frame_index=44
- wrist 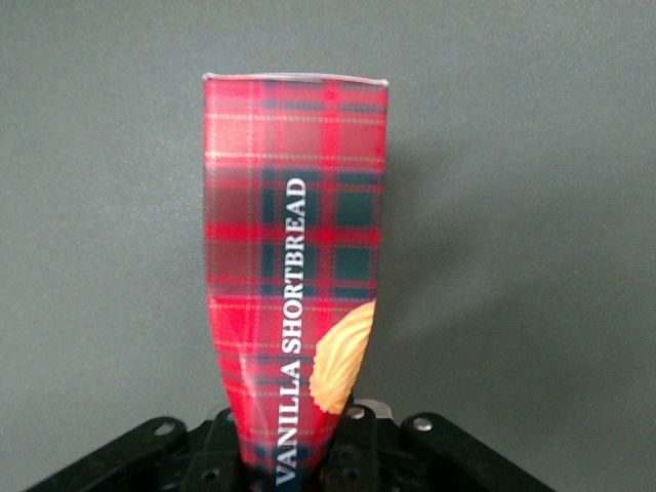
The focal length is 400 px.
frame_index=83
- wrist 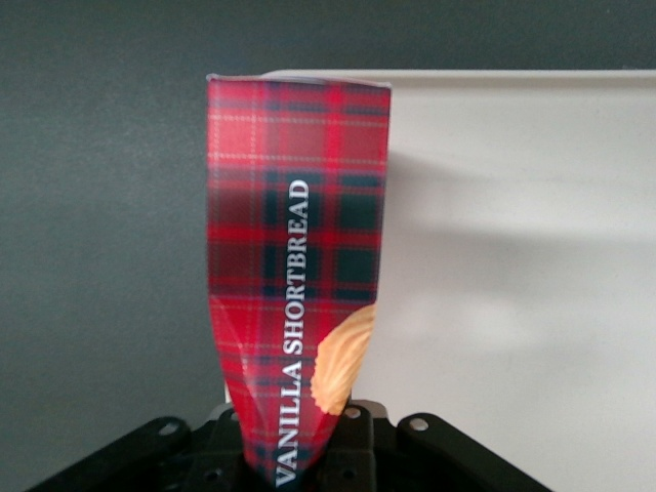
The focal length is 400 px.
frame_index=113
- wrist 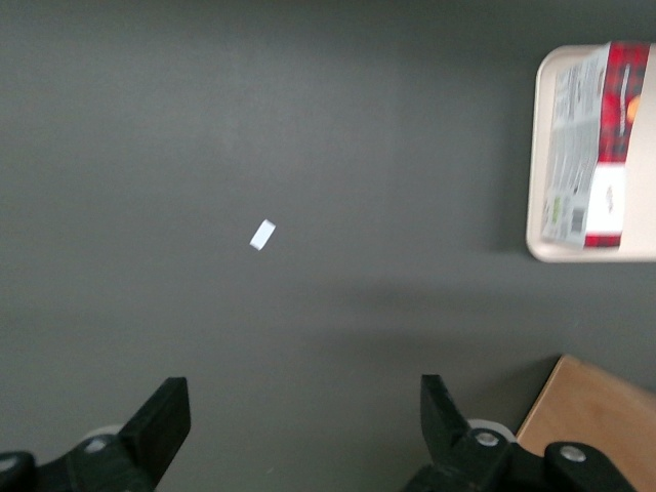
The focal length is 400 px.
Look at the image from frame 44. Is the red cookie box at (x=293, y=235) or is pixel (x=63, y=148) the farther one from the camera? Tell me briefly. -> Pixel (x=63, y=148) lies farther out.
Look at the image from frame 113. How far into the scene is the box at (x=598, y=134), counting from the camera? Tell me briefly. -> The camera is 41.9 cm from the box at (x=598, y=134).
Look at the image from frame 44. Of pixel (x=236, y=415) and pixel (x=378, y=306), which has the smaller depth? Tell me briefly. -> Pixel (x=236, y=415), I think.
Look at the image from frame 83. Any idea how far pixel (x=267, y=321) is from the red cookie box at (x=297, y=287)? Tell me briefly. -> That's roughly 0.9 cm.
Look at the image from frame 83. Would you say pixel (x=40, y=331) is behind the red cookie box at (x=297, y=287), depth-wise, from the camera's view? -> yes
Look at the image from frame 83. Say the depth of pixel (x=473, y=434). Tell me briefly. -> Maybe 22.0 cm.
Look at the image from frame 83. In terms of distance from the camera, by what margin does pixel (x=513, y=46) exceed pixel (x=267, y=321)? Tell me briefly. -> About 11.2 cm.
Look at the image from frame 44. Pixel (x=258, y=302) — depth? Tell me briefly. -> Around 8.6 cm.
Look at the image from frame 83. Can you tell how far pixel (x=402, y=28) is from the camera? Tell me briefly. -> 19.2 cm or so.
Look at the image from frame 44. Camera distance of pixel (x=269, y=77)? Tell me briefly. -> The depth is 8.2 cm.
